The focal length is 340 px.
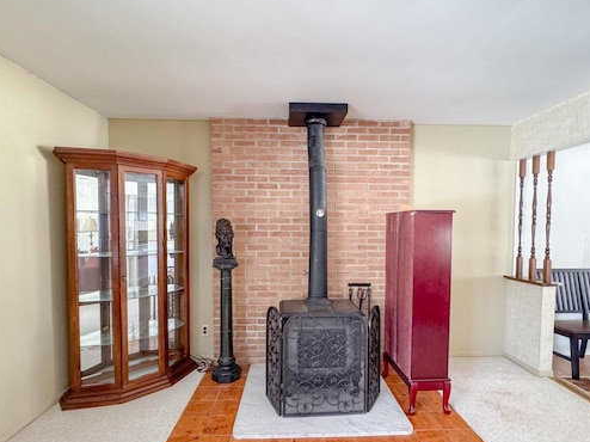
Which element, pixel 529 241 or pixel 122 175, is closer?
pixel 122 175

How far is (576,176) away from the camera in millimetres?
3557

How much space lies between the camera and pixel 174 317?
119 inches

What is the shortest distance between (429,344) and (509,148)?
2304mm

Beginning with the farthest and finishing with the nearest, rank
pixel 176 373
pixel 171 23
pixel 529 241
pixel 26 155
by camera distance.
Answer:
1. pixel 529 241
2. pixel 176 373
3. pixel 26 155
4. pixel 171 23

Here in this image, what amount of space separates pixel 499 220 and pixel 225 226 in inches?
108

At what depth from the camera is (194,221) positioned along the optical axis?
10.9 ft

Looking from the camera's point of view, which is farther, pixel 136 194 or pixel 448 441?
pixel 136 194

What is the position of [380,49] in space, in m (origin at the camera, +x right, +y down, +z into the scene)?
(0.49, -0.97, 1.99)

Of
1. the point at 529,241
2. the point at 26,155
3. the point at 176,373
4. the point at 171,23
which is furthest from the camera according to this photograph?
the point at 529,241

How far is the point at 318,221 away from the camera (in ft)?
9.22

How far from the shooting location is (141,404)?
2.50m

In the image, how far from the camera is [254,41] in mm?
1917

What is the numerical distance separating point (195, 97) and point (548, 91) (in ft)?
8.85

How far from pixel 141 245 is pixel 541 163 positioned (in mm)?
3912

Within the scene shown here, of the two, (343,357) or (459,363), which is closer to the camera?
(343,357)

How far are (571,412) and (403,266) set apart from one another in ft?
5.21

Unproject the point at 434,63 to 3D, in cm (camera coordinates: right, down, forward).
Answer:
(87, -97, 216)

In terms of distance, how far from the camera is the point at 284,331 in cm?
238

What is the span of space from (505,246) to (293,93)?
8.64 feet

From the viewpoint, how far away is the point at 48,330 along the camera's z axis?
245 centimetres

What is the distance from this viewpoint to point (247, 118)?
328cm

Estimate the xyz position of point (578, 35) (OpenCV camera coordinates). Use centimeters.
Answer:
(149, -97, 181)
